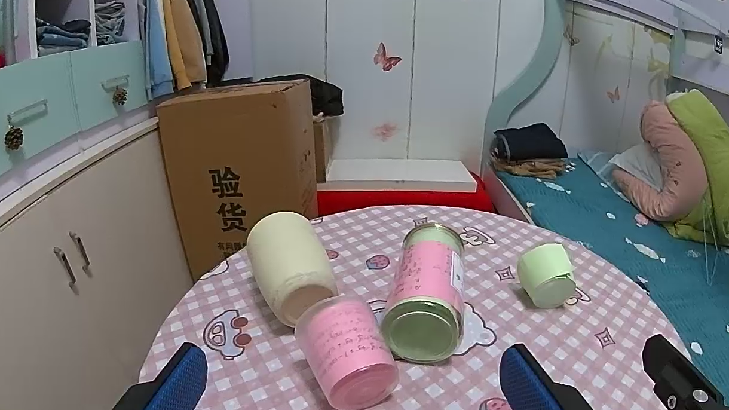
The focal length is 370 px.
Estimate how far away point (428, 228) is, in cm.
37.6
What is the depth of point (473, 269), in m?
0.417
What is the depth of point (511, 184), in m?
1.386
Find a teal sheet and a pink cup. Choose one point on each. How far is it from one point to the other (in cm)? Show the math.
Teal sheet: pixel (581, 208), depth ≈ 119.4 cm
Pink cup: pixel (348, 356), depth ≈ 24.2 cm
Offset in the image plane ≈ 88.9 cm
Depth offset = 119.4 − 24.2 = 95.2 cm
Distance = √(offset in the image plane² + depth offset²) = √(88.9² + 95.2²) = 130.3 cm
